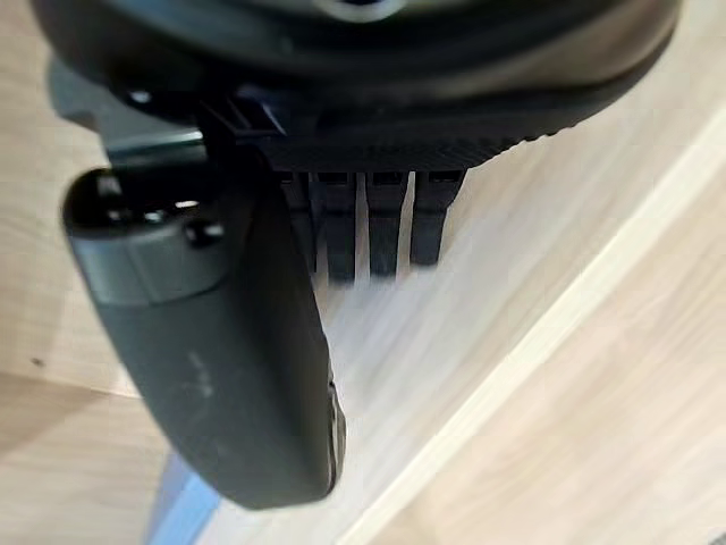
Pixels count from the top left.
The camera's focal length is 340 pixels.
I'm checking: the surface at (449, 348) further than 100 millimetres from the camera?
yes
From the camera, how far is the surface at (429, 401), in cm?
approx. 13.5 centimetres
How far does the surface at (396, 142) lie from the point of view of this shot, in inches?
approx. 2.5 inches
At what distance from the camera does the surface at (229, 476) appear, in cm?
approx. 6.7 centimetres
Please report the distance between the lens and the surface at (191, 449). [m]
approx. 0.063 metres
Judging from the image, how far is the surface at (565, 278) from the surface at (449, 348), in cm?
approx. 4.7 centimetres
